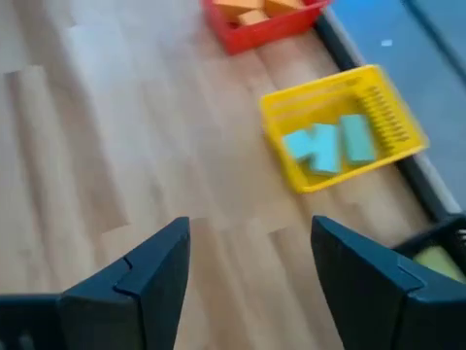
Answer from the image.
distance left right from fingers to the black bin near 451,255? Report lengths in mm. 236 right
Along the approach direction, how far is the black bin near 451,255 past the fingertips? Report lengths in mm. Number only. 193
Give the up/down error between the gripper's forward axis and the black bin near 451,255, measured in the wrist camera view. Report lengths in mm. 144 down
